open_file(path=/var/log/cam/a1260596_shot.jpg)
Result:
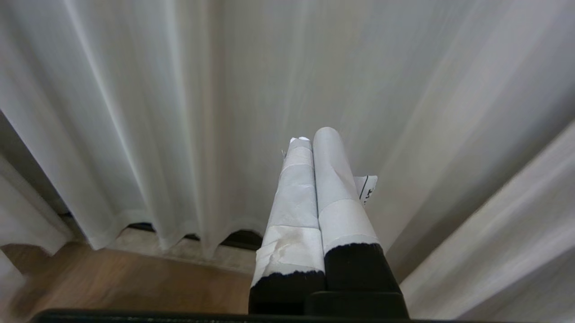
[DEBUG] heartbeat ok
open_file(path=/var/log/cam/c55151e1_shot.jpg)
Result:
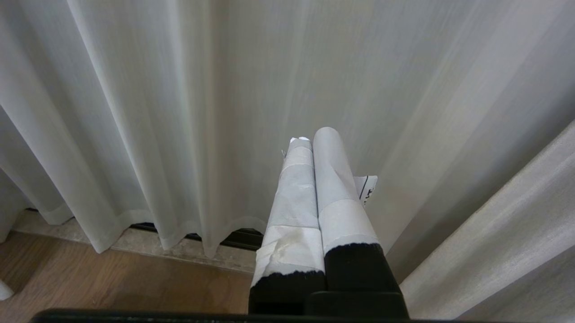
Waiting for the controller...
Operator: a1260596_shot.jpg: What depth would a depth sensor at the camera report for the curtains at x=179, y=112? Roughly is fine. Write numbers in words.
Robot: Fifty-nine centimetres.
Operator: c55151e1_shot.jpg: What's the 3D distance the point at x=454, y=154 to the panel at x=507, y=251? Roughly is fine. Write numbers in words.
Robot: Nineteen centimetres.
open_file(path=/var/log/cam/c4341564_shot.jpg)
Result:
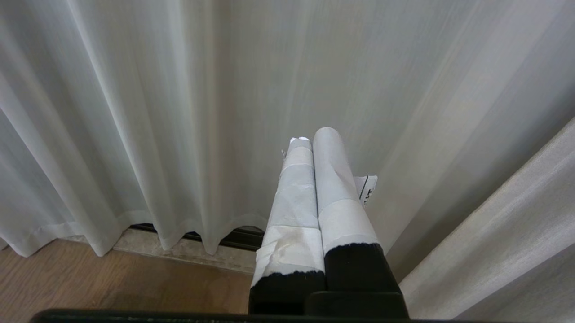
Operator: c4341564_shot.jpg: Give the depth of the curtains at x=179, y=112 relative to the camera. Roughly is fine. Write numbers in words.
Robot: Fifty-eight centimetres.
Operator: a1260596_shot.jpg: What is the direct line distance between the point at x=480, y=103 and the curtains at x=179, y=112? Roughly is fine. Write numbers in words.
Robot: Fifty-four centimetres.
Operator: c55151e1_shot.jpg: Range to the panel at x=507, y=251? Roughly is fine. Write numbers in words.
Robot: Fifty-one centimetres.
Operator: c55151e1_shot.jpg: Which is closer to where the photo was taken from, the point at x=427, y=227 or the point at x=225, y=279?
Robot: The point at x=427, y=227.
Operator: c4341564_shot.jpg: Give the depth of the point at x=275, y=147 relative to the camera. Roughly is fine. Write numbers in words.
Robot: Seventy-one centimetres.
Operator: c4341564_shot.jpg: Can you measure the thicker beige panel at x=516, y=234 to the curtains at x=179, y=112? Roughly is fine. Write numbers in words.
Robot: Sixty-four centimetres.
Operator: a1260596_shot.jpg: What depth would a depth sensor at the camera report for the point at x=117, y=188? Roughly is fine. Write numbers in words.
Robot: Eighty-eight centimetres.
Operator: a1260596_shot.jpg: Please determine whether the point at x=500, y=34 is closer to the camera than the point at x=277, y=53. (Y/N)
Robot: Y.
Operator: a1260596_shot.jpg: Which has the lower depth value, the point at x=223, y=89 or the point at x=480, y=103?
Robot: The point at x=480, y=103.
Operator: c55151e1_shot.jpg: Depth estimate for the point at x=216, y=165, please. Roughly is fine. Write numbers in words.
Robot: Sixty-nine centimetres.
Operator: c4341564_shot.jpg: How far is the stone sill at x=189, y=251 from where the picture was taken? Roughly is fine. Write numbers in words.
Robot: Ninety-eight centimetres.
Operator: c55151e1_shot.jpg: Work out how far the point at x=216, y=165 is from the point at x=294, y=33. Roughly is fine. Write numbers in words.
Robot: Thirty-four centimetres.
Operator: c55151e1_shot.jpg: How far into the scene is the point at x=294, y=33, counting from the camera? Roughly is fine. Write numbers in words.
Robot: Fifty centimetres.
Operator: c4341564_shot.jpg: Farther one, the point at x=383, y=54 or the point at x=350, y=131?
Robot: The point at x=350, y=131.
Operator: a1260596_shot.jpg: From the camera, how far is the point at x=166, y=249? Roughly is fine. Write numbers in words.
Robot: Ninety-seven centimetres.
